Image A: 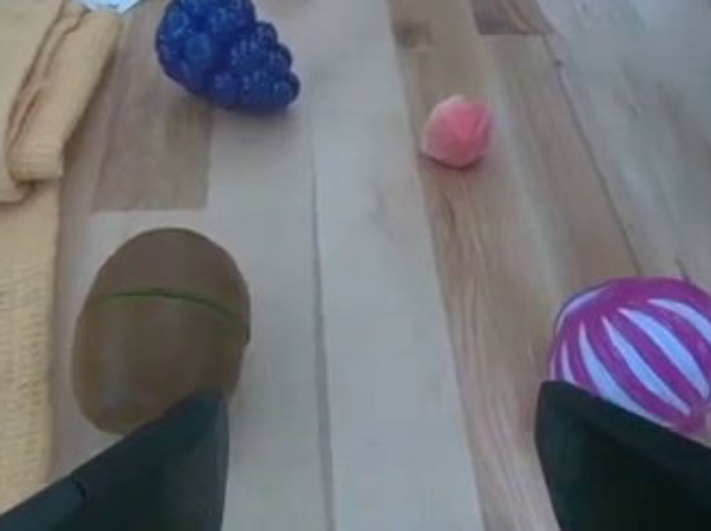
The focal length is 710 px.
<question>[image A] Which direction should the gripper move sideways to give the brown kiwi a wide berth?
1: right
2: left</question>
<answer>1</answer>
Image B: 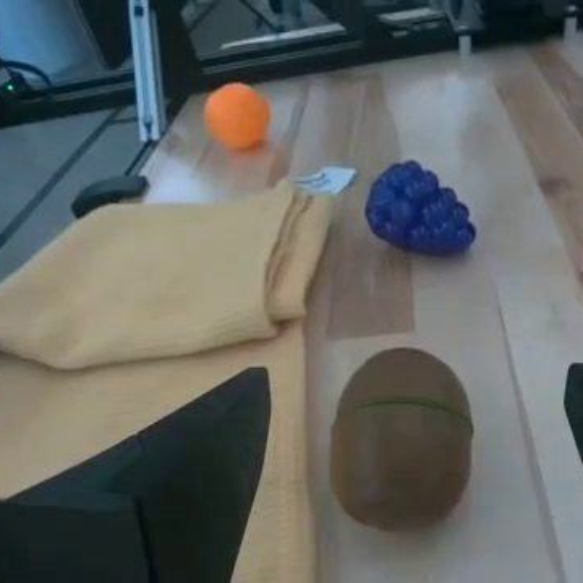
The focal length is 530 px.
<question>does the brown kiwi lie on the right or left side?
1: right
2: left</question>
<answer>1</answer>
